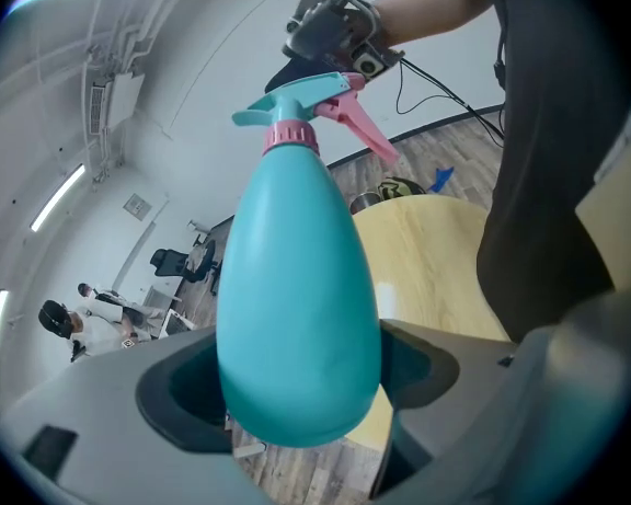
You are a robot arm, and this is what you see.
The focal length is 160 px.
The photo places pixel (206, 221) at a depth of 4.1m.
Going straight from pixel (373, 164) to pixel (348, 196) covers 0.6m.
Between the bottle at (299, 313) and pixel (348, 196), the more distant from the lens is pixel (348, 196).
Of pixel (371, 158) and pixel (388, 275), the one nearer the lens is pixel (388, 275).
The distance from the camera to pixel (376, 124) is 1.8m.
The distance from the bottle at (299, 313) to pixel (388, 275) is 0.4m.
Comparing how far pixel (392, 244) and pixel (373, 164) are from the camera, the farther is pixel (373, 164).
